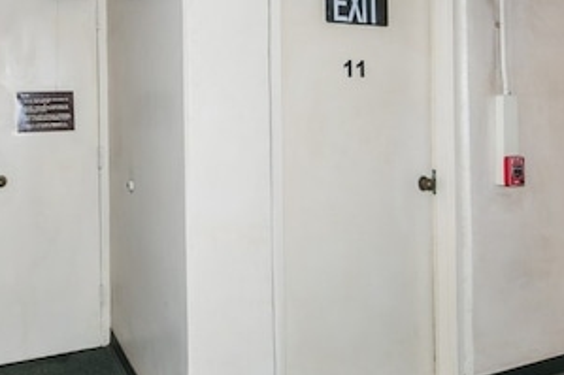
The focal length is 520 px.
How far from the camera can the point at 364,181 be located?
2576 mm

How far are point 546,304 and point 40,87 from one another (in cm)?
310

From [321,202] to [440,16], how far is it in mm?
1122

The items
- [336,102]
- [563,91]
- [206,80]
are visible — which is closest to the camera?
[206,80]

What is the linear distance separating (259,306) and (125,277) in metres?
1.09

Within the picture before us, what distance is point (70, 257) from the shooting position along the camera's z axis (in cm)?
321

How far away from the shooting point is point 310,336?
254 centimetres

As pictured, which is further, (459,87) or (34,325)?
(34,325)

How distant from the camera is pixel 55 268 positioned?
10.4 feet

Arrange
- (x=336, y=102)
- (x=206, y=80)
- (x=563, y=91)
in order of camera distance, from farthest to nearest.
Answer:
1. (x=563, y=91)
2. (x=336, y=102)
3. (x=206, y=80)

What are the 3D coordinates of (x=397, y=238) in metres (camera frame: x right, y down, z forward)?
(0.55, 0.23, 2.71)

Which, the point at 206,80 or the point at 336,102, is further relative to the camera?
the point at 336,102

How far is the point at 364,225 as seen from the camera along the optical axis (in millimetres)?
2611

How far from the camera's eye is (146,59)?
236cm

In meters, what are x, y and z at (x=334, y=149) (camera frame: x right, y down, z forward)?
(0.24, -0.19, 2.47)

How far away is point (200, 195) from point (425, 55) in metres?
1.41

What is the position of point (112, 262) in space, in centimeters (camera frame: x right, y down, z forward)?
(-107, 46, 328)

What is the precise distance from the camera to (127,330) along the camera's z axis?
300cm

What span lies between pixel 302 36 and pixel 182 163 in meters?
0.82

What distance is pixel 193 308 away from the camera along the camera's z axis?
207 centimetres

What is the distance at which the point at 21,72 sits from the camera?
115 inches

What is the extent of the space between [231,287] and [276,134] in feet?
2.09
